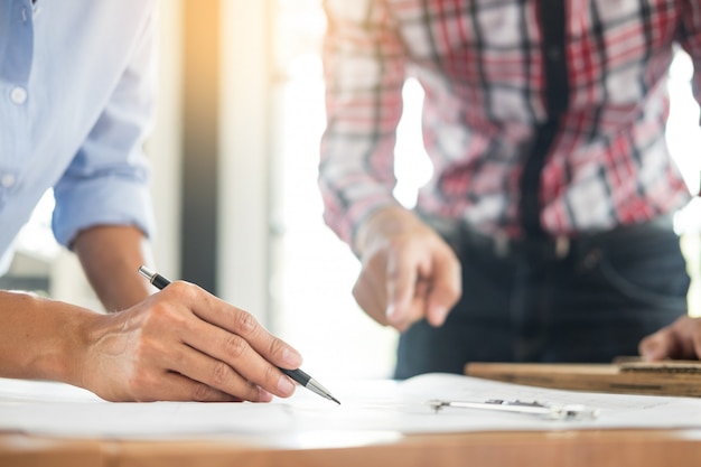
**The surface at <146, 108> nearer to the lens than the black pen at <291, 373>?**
No.

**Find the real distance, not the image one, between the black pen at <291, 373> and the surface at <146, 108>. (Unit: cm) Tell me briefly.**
Approximately 40.6 centimetres.

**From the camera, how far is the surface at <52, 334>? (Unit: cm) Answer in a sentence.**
Its depth is about 85.3 centimetres.

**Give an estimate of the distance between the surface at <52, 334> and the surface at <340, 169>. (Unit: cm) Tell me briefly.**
Looks like 41.0 centimetres.

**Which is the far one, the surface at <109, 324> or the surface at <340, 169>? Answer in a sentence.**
My answer is the surface at <340, 169>.

